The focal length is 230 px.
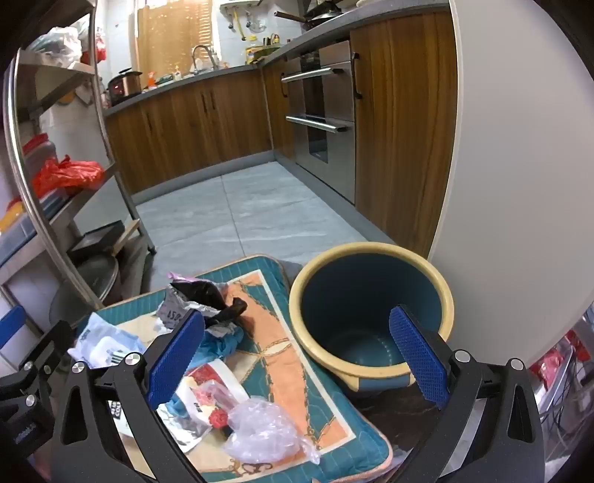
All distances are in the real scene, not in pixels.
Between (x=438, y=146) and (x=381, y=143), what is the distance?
0.20 m

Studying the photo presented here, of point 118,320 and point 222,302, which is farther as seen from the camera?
point 118,320

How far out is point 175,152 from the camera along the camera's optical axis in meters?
1.35

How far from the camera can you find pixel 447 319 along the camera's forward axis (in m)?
0.27

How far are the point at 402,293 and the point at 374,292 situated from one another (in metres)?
0.06

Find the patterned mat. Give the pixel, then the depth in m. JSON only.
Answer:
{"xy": [297, 357], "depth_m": 0.287}

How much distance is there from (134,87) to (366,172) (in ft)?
5.65

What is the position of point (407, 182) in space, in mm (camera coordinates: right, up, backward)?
(282, 162, -521)

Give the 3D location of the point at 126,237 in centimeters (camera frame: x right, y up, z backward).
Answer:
(-61.3, 3.1, -65.8)

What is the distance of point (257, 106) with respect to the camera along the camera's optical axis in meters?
1.39

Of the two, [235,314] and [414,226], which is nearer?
[235,314]

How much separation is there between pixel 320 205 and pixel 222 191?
2.140 ft

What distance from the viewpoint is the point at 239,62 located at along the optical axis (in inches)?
56.85

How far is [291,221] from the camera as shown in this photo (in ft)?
3.25

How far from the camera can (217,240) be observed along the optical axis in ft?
3.07

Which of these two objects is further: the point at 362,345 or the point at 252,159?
the point at 252,159

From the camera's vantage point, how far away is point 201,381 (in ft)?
0.74

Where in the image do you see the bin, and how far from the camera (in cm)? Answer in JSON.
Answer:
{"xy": [371, 316], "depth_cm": 47.8}

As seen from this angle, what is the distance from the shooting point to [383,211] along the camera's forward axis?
0.67 m
